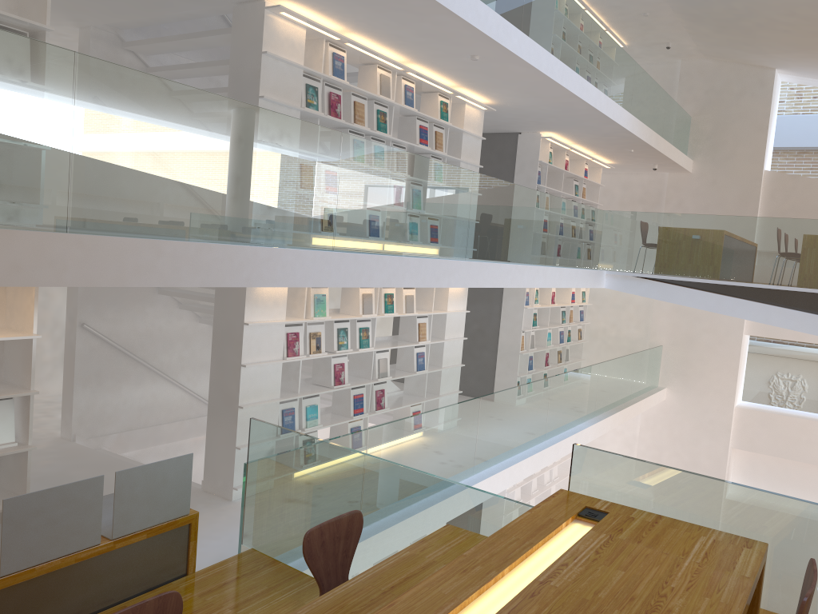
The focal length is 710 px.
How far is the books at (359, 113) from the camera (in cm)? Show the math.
Edge pixels: (359, 101), (359, 125)
True span ~ 21.1 cm
Apparent span = 125 - 101 = 24 px
Distance = focal length * true span / apparent span = 710 * 21.1 / 24 = 624.2 cm
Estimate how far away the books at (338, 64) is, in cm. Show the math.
Edge pixels: (338, 53), (338, 78)
True span ~ 21.3 cm
Apparent span = 78 - 53 = 25 px
Distance = focal length * true span / apparent span = 710 * 21.3 / 25 = 604.9 cm
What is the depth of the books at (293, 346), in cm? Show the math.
Edge pixels: (292, 332), (293, 357)
True span ~ 21.3 cm
Apparent span = sqrt((293 - 292)**2 + (357 - 332)**2) = 25 px
Distance = focal length * true span / apparent span = 710 * 21.3 / 25 = 604.9 cm
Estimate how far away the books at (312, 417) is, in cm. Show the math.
Edge pixels: (312, 404), (311, 427)
True span ~ 21.1 cm
Apparent span = sqrt((312 - 311)**2 + (427 - 404)**2) = 23 px
Distance = focal length * true span / apparent span = 710 * 21.1 / 23 = 651.3 cm
